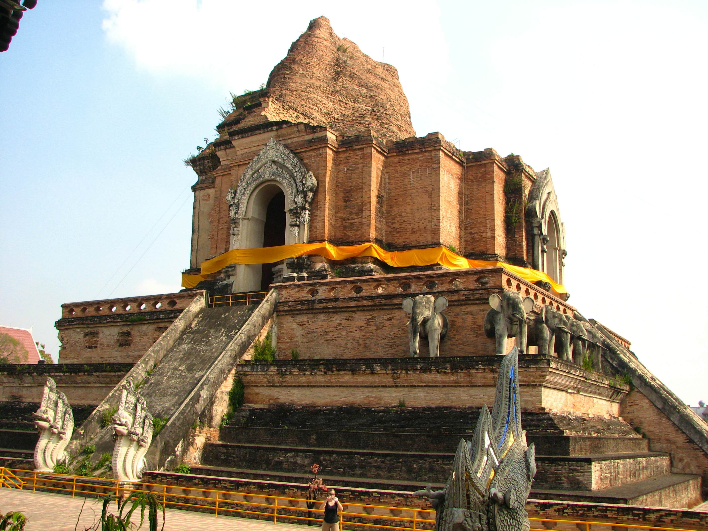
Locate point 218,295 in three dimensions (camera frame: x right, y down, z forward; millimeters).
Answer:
(-3771, 831, 20781)

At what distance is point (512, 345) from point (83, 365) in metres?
10.3

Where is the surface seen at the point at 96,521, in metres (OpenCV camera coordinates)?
(-3.49, 3.48, 10.11)

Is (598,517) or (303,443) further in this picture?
(303,443)

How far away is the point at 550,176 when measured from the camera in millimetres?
23500

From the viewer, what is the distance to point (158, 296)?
19781 millimetres

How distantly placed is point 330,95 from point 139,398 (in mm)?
13799

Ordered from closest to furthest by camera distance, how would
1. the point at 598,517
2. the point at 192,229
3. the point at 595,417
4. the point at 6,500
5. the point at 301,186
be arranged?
the point at 598,517
the point at 6,500
the point at 595,417
the point at 301,186
the point at 192,229

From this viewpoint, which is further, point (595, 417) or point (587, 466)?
point (595, 417)

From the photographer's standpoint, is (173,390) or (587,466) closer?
(587,466)

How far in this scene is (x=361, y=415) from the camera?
560 inches

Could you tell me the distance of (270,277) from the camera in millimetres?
23234

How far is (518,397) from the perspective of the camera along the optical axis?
24.6ft

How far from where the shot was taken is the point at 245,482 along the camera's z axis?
38.5ft

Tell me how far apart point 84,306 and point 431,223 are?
391 inches

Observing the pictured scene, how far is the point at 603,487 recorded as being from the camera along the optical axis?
11.8 m

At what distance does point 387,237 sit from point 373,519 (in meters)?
10.9

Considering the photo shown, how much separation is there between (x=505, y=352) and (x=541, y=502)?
495 centimetres

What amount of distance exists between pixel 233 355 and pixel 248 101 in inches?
479

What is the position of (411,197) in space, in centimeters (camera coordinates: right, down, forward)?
(159, -188, 2062)

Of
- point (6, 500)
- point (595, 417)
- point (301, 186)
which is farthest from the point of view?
point (301, 186)

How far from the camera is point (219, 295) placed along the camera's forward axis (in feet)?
66.7

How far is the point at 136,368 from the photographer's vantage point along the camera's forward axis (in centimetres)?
1619
